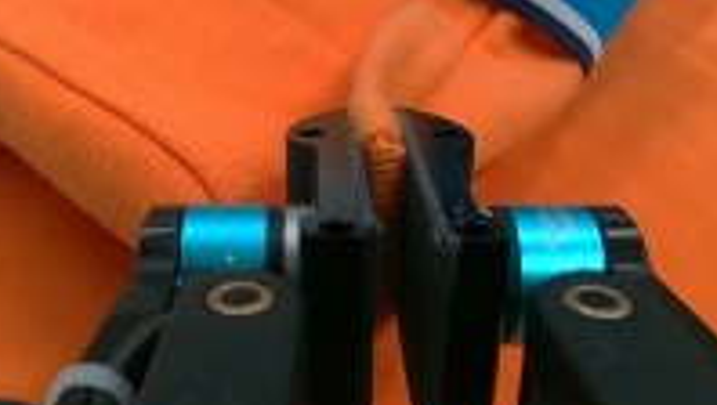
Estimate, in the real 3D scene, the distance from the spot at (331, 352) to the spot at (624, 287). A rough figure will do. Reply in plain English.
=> I'd say 31 mm.
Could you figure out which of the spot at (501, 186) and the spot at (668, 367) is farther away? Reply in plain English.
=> The spot at (501, 186), by depth.
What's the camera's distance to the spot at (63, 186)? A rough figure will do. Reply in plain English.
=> Maybe 117 mm.
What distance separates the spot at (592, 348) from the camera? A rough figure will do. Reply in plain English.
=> It's about 68 mm away.
